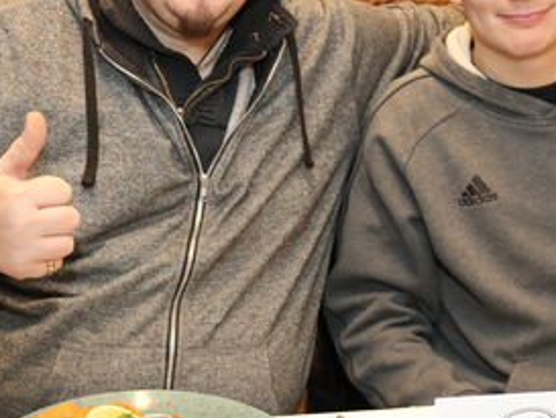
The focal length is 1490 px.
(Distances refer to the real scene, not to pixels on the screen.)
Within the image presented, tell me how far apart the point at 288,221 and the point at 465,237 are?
233 mm

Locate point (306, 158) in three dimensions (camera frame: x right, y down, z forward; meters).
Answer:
(0.04, -0.07, 1.98)

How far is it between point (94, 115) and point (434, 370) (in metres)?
0.54

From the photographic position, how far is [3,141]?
1.93 m

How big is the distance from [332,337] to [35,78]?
532 millimetres

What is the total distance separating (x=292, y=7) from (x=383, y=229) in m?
0.35

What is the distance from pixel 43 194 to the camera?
153 centimetres

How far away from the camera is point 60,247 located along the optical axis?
5.03 feet

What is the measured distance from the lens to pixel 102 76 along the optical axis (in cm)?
193

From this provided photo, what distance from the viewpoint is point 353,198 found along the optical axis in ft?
6.51

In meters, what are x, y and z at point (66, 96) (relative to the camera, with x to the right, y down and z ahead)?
(-0.27, -0.14, 1.91)

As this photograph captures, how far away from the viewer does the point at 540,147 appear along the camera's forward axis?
1.95 meters

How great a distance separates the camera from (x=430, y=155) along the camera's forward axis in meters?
1.95

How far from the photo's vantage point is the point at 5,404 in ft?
6.32

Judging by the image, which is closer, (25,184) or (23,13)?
(25,184)

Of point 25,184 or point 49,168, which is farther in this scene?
point 49,168

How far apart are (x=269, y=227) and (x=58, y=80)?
13.2 inches

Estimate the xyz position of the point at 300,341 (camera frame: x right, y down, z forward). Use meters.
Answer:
(0.03, 0.17, 1.97)

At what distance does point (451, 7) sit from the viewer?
238 cm

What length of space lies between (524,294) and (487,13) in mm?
368

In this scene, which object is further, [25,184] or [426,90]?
[426,90]
